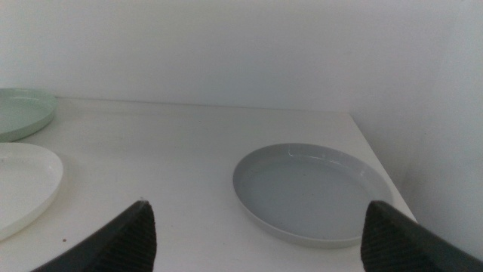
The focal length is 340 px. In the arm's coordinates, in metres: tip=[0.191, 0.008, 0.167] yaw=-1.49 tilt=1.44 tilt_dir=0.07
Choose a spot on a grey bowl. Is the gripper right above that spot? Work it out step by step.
Grey bowl: at (309, 188)
Going straight down, the gripper lands: below the picture
Offset right in the picture: about 0.091 m
Offset up in the picture: about 0.252 m
Picture right, in the arm's axes = (cos(yaw), sin(yaw)) = (cos(-1.49), sin(-1.49)) = (0.081, -0.997)
Picture up, in the arm's axes = (-sin(yaw), cos(yaw)) = (0.997, 0.081)
Move = offset right * picture right + offset up * picture up = 0.091 * (0.081, -0.997) + 0.252 * (0.997, 0.081) = (0.259, -0.070) m
New position = tip + move = (0.191, 0.008) + (0.259, -0.070) = (0.450, -0.062) m
Length of the move = sqrt(0.259^2 + (-0.070)^2) = 0.268 m
Lined up (within 0.02 m)? 0.268 >= 0.02, so no
